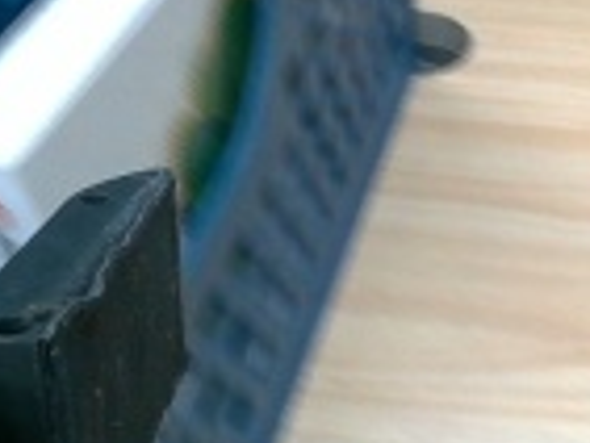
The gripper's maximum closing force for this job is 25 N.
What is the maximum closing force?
The maximum closing force is 25 N.
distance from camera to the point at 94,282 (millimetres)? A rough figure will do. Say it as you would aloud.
Seventy-nine millimetres.
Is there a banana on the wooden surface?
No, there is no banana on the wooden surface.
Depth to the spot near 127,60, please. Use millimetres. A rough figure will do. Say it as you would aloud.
One hundred sixty-seven millimetres.
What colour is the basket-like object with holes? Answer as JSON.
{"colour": "blue"}
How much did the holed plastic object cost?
I can't tell its price from the photo.
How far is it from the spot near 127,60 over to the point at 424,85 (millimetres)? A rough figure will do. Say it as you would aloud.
Two hundred nine millimetres.
